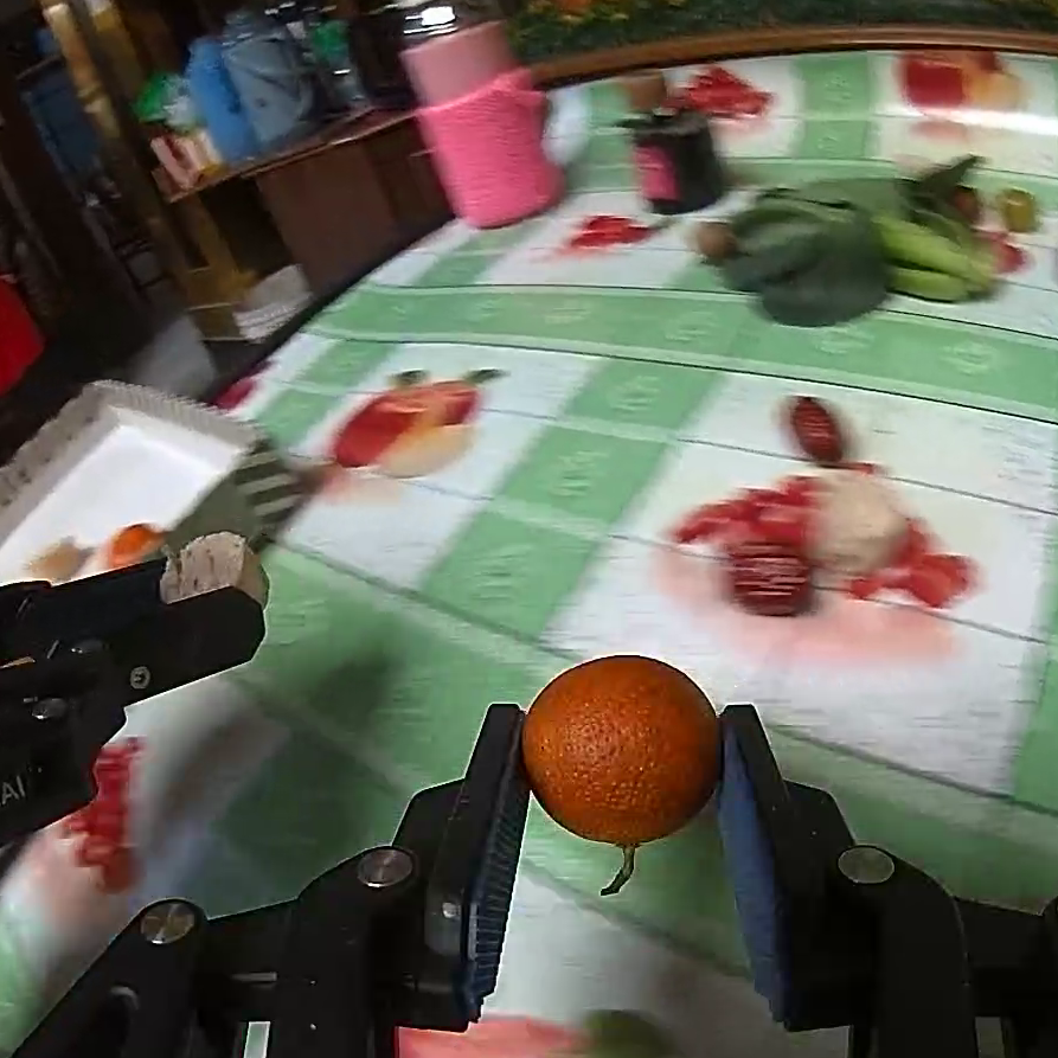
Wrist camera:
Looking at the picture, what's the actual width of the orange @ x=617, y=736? I'd say 3.0 cm.
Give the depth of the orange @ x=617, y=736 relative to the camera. Around 10.4 cm.
